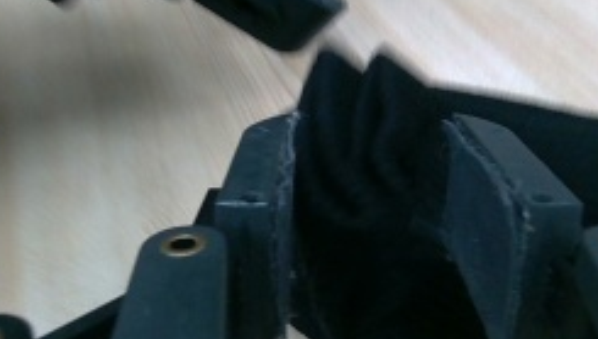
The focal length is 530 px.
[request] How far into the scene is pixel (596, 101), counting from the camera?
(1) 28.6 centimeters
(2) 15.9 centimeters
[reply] (2)
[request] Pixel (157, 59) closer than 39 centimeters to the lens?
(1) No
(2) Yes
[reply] (2)
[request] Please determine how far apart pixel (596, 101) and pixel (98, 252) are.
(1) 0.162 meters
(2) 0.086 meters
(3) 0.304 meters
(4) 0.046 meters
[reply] (1)
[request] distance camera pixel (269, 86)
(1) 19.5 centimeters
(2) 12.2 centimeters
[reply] (1)
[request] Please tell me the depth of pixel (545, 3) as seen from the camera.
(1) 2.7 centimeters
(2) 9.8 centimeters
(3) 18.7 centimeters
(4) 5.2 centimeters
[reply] (3)
